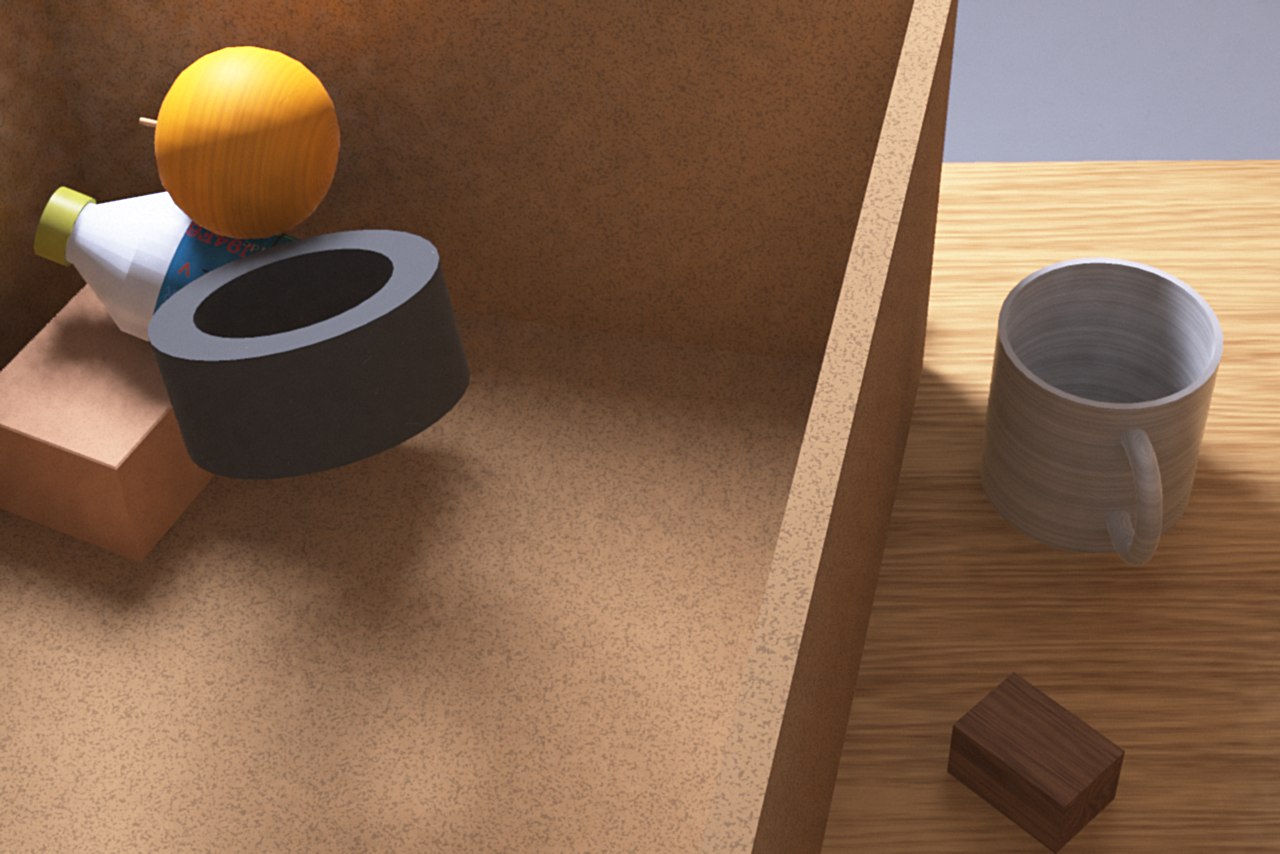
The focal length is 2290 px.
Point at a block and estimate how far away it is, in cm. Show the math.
Position in the image: (1034, 762)
Endpoints: (969, 711), (1100, 810)
Size in the image = √((1100 - 969)² + (810 - 711)²) = 164 px
True size ≈ 6.0 cm
Depth = focal length × true size / size in the image = 2290 × 6.0 / 164 = 83.8 cm
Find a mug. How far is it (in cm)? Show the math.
Position in the image: (1090, 447)
Endpoints: (1062, 548), (1126, 260)
Size in the image = √((1126 - 1062)² + (548 - 260)²) = 295 px
True size ≈ 12.2 cm
Depth = focal length × true size / size in the image = 2290 × 12.2 / 295 = 94.7 cm
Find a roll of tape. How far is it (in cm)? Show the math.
Position in the image: (315, 370)
Endpoints: (168, 394), (454, 316)
Size in the image = √((454 - 168)² + (394 - 316)²) = 296 px
True size ≈ 10.7 cm
Depth = focal length × true size / size in the image = 2290 × 10.7 / 296 = 82.8 cm
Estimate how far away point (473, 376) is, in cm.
102.4
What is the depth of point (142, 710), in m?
0.895
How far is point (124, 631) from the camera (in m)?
0.923
